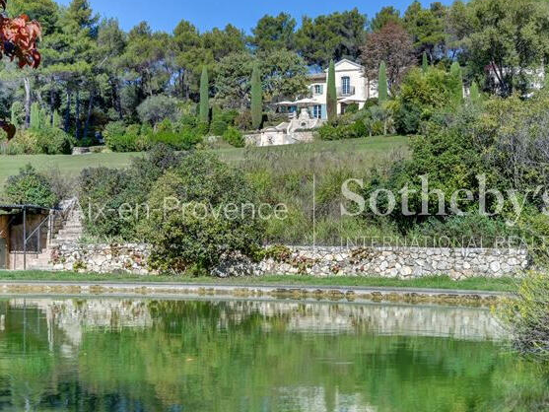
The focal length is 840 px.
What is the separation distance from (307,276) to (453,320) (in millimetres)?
6888

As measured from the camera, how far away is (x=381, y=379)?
9.81m

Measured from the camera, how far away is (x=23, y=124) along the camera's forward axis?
50.9 m

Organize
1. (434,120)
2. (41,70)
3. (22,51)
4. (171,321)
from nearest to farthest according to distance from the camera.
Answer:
(22,51) → (171,321) → (434,120) → (41,70)

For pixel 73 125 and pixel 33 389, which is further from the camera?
pixel 73 125

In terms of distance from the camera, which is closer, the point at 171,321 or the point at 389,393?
the point at 389,393

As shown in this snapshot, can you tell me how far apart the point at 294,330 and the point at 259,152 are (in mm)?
19096

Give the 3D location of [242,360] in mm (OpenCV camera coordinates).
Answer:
(-415, 2038, 11089)

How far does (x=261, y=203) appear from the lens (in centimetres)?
2433

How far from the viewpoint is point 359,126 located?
41.4m

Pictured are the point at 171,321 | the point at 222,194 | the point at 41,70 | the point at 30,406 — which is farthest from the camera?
the point at 41,70

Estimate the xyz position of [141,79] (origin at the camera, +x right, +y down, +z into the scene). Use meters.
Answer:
(-10.27, -9.79, 65.43)

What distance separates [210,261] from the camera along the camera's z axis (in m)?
22.5

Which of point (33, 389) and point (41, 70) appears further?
point (41, 70)

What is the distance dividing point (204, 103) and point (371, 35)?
53.5ft

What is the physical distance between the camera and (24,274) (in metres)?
22.0

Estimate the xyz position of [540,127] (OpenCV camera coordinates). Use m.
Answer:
(6.97, -2.05, 21.67)

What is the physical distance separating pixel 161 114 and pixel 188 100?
27.4ft

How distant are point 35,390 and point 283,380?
2.73 metres

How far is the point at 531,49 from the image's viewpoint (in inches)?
1583

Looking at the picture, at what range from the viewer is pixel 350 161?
2730 cm

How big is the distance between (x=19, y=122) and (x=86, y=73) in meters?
6.46

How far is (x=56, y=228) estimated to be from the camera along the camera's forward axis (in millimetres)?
27510
